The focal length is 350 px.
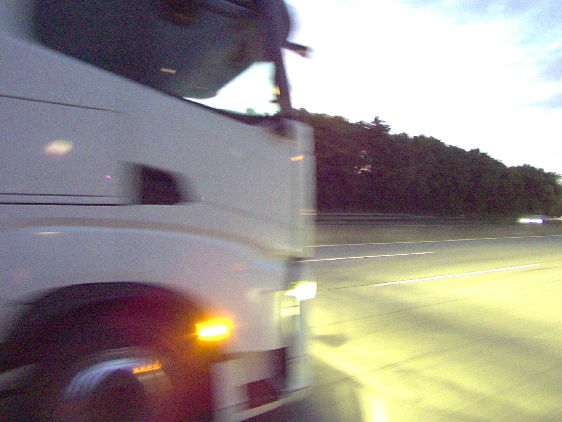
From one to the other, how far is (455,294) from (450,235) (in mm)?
16657

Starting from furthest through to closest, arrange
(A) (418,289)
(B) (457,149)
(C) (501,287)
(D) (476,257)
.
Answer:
(B) (457,149) > (D) (476,257) > (C) (501,287) > (A) (418,289)

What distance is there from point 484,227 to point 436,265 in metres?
16.3

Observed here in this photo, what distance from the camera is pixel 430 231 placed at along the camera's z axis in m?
20.8

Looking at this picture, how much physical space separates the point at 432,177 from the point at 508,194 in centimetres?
2828

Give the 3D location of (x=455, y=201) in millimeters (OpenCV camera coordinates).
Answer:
(32208, -1709, 64231)

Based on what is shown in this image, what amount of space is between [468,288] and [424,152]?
56794 mm

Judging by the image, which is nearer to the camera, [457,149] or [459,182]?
[459,182]

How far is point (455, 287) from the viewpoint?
24.1 ft

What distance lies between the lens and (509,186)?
242 ft

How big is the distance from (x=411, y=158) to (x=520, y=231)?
29.6m

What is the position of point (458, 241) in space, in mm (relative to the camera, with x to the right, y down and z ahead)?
(10029, 1633, 19662)

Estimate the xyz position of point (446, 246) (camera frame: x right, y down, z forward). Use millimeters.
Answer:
(7842, 1603, 16434)

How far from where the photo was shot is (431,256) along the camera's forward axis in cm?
1267

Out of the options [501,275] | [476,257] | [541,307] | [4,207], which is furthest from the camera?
[476,257]

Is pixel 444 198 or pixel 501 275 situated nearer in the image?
pixel 501 275

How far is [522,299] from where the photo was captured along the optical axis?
6.40 metres

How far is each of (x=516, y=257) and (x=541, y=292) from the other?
661 cm

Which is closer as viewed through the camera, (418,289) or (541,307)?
(541,307)

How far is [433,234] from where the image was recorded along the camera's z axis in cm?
2080

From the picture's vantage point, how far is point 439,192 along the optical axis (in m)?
59.6

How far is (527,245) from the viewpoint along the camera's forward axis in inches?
699

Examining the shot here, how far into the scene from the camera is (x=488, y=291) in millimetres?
7014
